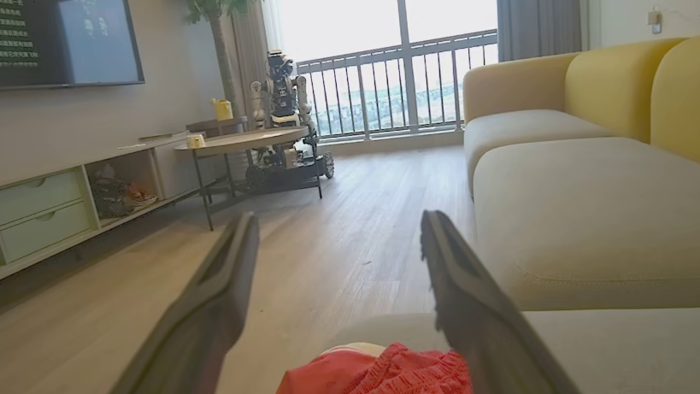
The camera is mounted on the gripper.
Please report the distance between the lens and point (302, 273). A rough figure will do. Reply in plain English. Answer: Point (302, 273) appears at a camera distance of 160 cm.
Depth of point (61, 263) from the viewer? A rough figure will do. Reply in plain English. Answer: Measured from the camera, point (61, 263) is 210 cm away.
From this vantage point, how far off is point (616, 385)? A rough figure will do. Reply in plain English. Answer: The picture puts point (616, 385) at a depth of 39 cm.
